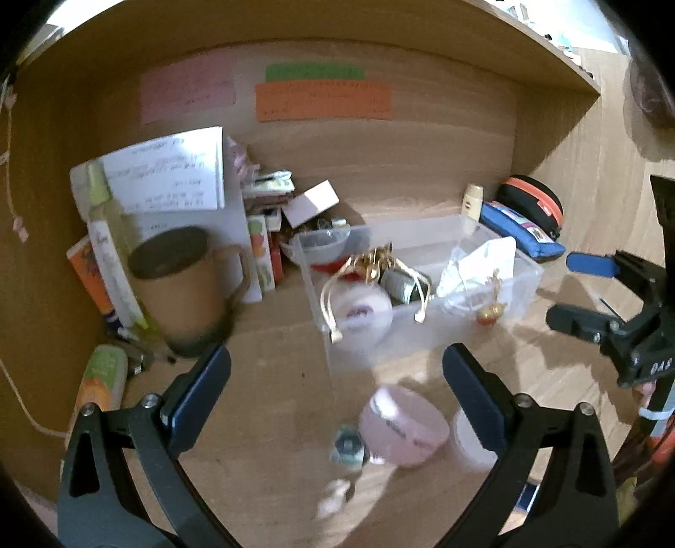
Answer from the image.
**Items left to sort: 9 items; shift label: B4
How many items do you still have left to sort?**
I have 9 items left to sort.

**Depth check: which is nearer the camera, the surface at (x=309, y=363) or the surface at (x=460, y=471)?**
The surface at (x=460, y=471).

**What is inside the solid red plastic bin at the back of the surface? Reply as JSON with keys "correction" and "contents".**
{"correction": "The plastic bin is clear, not solid red.", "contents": "assorted small items, including something with cream-colored drawstrings and a white piece of paper or tissue"}

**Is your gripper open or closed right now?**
It's open.

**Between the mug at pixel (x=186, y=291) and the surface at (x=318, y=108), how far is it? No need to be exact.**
About 303 mm.

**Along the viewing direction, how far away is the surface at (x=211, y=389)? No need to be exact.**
About 82 mm.

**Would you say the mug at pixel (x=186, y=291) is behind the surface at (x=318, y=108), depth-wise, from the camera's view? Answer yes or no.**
No.

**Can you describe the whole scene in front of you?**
You're looking into a cluttered wooden nook with colored paper notes stuck to its back wall. A brown mug, papers and small boxes stand on the left, and a clear plastic bin of assorted items sits toward the back. A pinkish rounded container and a few small objects lie nearer to me, and part of another black gripper shows on the right.

